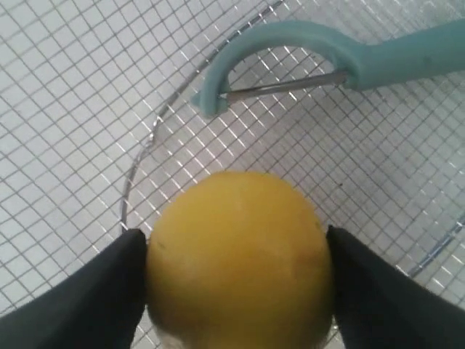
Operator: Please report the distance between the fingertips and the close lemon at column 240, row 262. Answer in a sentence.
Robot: That's about 3.0 centimeters.
